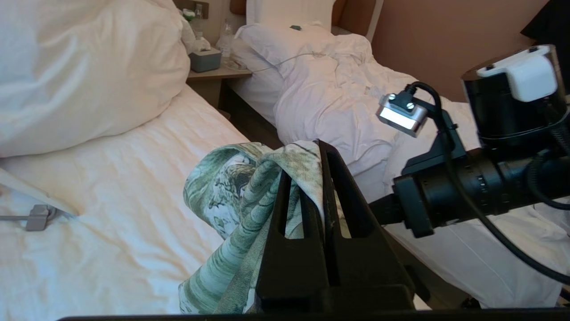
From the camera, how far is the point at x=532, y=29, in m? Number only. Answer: 1.816
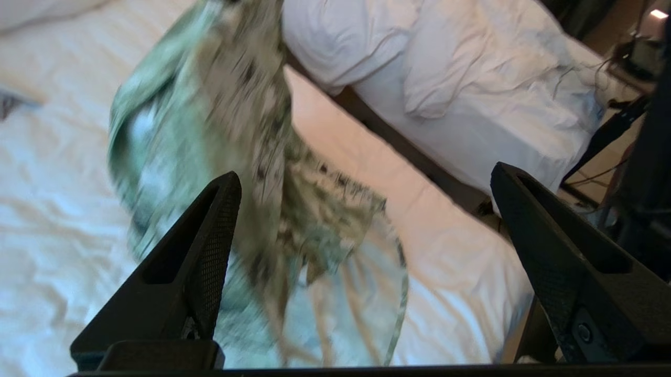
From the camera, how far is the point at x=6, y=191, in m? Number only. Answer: 0.473
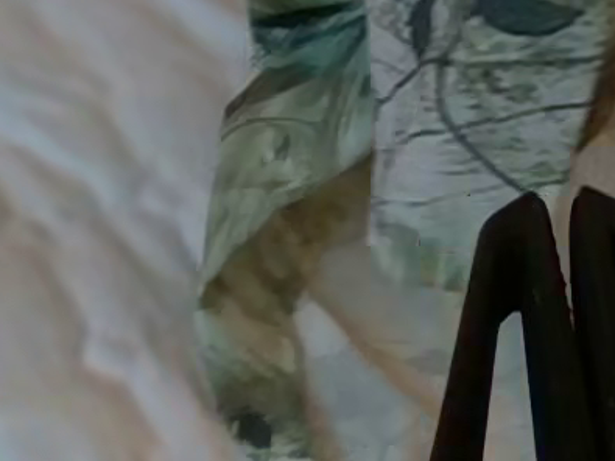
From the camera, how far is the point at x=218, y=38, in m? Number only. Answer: 0.540
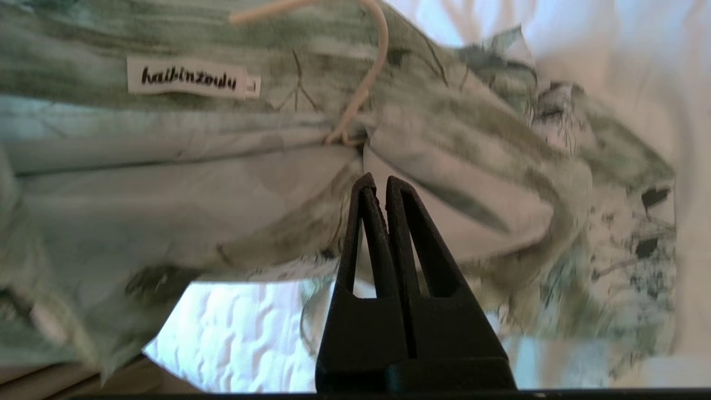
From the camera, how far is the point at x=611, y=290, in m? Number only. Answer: 0.308
